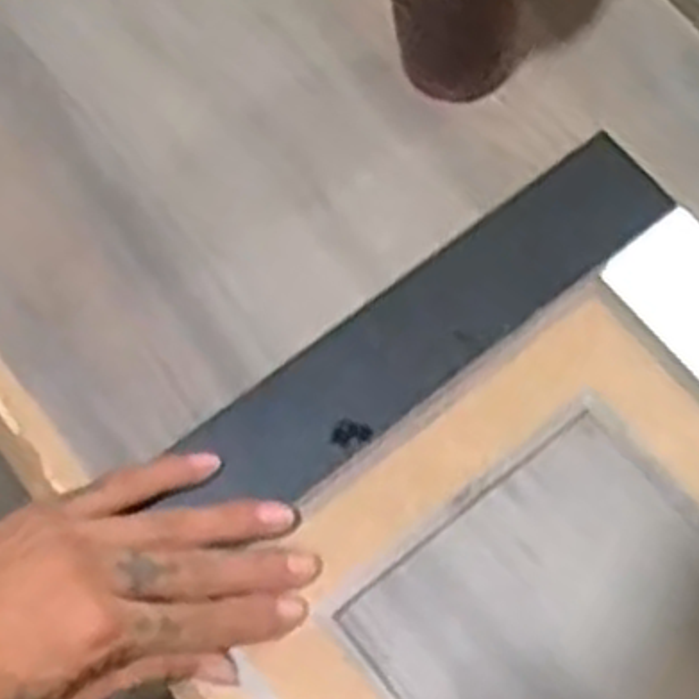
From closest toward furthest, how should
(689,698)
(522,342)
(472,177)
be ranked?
(689,698), (522,342), (472,177)

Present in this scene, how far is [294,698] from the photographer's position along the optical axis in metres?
0.507

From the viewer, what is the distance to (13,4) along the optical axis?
0.658 m

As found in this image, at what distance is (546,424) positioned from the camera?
539 mm

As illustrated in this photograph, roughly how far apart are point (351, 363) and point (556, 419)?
0.094 m

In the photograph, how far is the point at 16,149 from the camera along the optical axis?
2.065 feet

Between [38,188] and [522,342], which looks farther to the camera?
[38,188]

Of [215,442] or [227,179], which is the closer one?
[215,442]

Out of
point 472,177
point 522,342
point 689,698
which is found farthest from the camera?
point 472,177

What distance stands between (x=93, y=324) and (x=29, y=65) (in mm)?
155

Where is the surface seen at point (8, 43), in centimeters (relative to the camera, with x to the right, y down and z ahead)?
(-17.4, -15.7, 65.2)

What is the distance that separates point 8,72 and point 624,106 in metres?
0.312

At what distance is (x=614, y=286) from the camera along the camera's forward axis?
556mm

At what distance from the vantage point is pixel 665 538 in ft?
1.702

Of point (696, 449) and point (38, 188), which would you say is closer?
point (696, 449)

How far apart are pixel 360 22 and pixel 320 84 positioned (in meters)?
0.043

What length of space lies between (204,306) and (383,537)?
0.141m

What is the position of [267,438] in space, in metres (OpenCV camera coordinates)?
(-0.035, 0.038, 0.541)

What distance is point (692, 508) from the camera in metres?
0.520

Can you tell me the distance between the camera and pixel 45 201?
612 millimetres

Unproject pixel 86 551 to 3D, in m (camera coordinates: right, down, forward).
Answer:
(-0.096, 0.074, 0.471)

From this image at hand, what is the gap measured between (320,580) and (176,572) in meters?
0.062

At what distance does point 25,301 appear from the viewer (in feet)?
1.927
